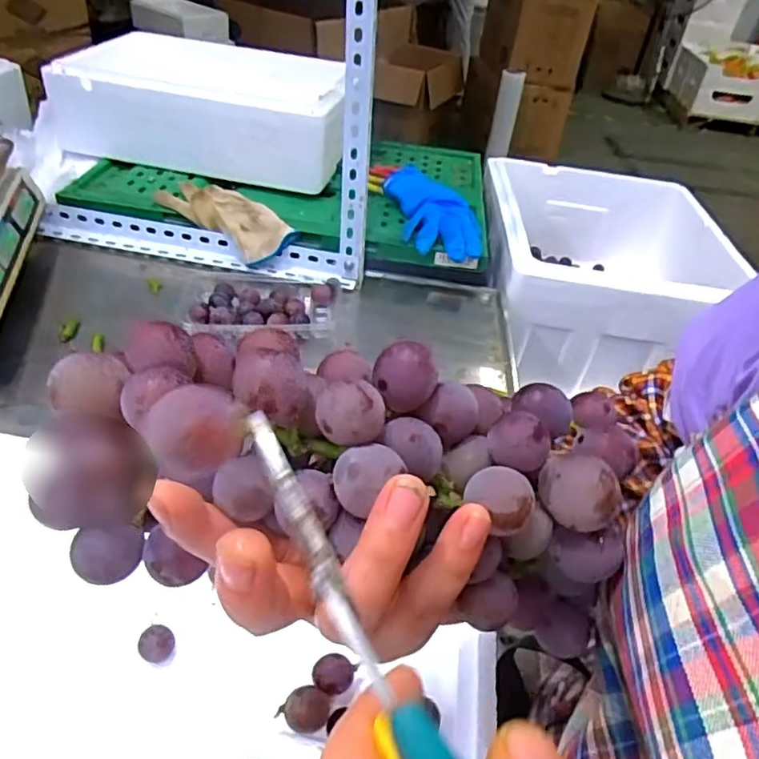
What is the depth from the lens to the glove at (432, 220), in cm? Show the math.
Opposite edges: (412, 165), (454, 262)
Physical span across the line of sight ≈ 14.4 cm
Span in the image = sqrt((454 - 412)^2 + (262 - 165)^2) = 106 px
Focal length ≈ 610 px
Distance from the camera = focal length * physical span / span in the image = 610 * 14.4 / 106 = 82.9 cm
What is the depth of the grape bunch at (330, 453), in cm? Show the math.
Opposite edges: (48, 430), (616, 520)
Physical span across the line of sight ≈ 21.0 cm
Span in the image = sqrt((616 - 48)^2 + (520 - 430)^2) = 575 px
Distance from the camera = focal length * physical span / span in the image = 610 * 21.0 / 575 = 22.3 cm
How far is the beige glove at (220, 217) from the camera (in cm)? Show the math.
Opposite edges: (154, 197), (296, 236)
Physical span across the line of sight ≈ 20.0 cm
Span in the image = sqrt((296 - 154)^2 + (236 - 197)^2) = 147 px
Distance from the camera = focal length * physical span / span in the image = 610 * 20.0 / 147 = 83.0 cm
